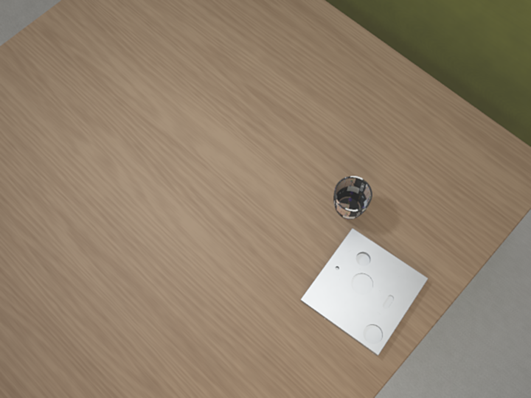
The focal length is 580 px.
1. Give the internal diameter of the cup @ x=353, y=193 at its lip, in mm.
59 mm.
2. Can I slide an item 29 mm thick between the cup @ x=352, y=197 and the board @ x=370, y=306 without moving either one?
No.
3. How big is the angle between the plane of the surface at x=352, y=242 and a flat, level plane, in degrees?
0°.
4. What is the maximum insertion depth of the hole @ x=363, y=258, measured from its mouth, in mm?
10 mm.
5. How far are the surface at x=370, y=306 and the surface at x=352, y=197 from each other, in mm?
195 mm.
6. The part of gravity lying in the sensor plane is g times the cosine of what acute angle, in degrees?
68°.
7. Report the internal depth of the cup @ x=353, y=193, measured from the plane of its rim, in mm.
66 mm.
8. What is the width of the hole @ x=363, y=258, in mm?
25 mm.
